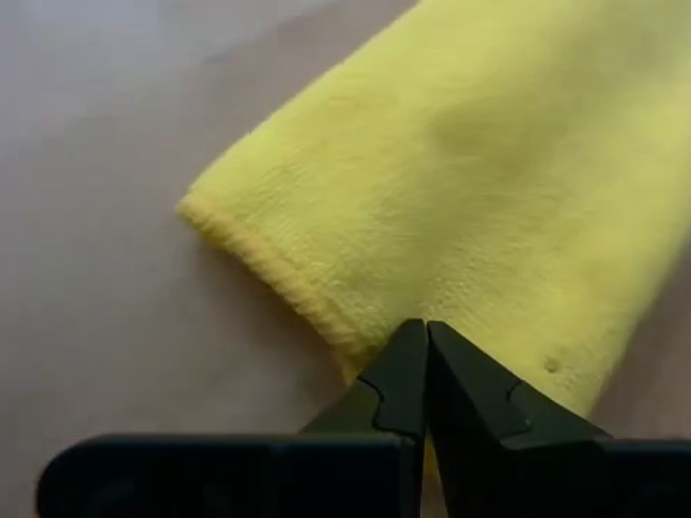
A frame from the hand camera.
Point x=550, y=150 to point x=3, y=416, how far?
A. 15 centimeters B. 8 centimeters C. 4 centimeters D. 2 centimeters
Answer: A
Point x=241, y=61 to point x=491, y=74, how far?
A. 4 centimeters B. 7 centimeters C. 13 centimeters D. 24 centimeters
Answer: B
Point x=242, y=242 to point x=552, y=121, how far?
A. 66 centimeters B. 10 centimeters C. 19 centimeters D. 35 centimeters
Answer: B
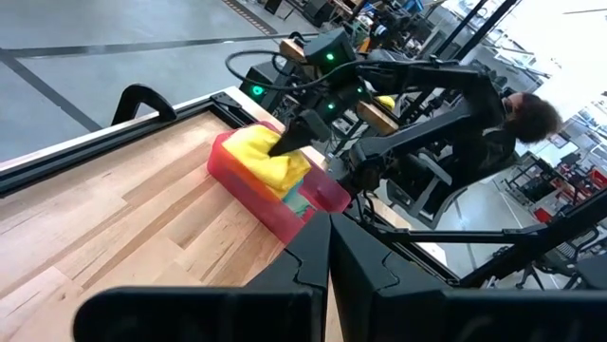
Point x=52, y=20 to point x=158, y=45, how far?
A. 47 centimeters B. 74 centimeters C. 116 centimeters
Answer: B
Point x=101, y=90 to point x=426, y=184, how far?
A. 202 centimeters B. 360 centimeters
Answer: A
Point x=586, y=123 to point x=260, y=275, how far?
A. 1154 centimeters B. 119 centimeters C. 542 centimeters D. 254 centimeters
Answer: C
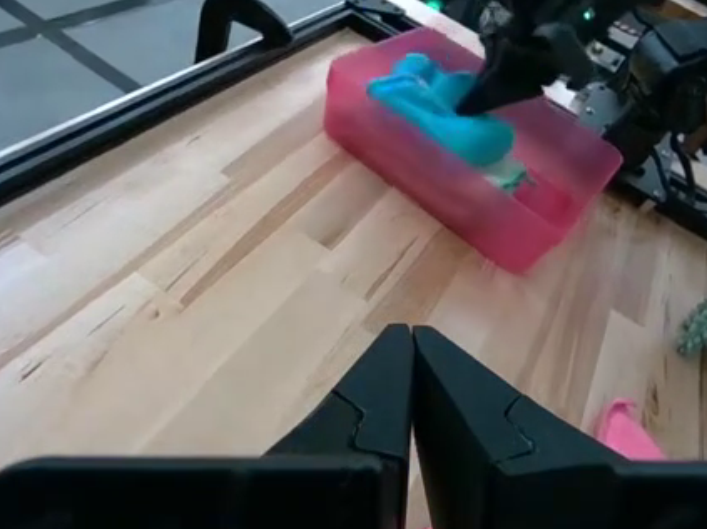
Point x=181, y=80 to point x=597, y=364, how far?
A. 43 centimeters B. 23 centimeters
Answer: A
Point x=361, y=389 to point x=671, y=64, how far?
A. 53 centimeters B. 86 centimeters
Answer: A
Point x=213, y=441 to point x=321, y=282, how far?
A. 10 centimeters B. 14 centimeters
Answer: B
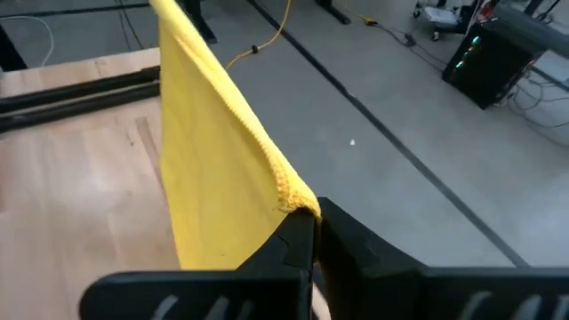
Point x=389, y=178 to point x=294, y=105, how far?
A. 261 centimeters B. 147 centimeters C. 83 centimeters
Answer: C
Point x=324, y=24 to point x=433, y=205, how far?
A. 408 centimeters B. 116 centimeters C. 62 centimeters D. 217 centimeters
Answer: D
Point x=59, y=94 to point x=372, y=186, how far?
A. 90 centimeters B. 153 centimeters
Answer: B
